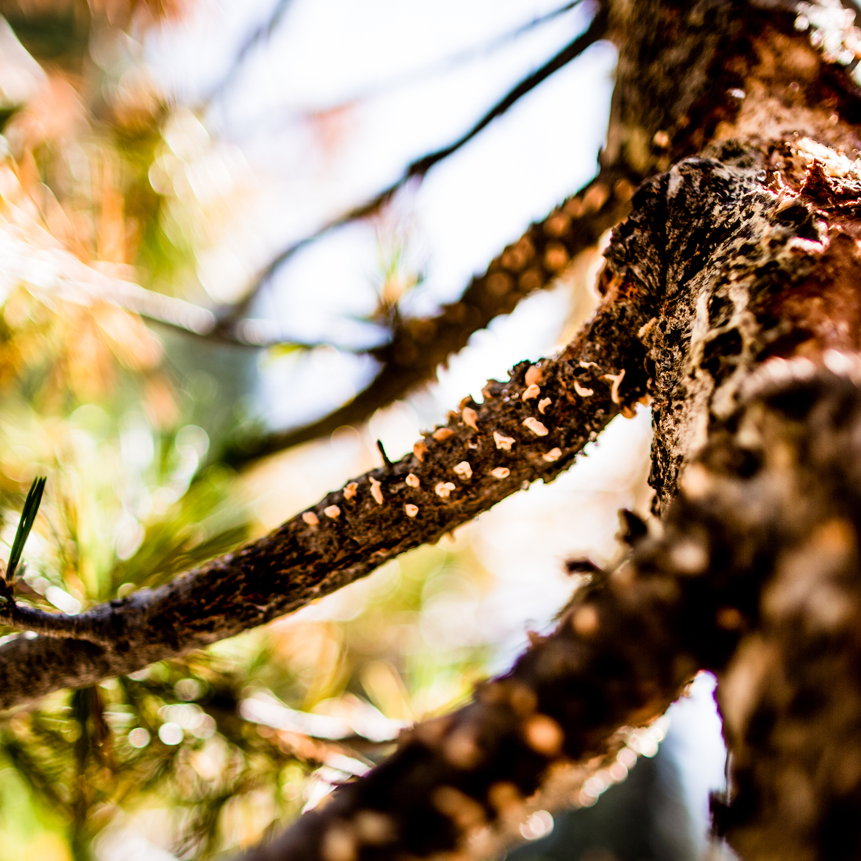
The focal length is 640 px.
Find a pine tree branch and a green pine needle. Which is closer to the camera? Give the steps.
Pine tree branch: pixel (474, 306), depth ≈ 30.6 cm
Green pine needle: pixel (25, 526), depth ≈ 15.7 cm
Comparison: 15.7 < 30.6
Closer: green pine needle
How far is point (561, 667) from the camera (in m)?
0.11
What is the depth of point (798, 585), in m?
0.10
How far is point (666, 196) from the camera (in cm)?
15.3
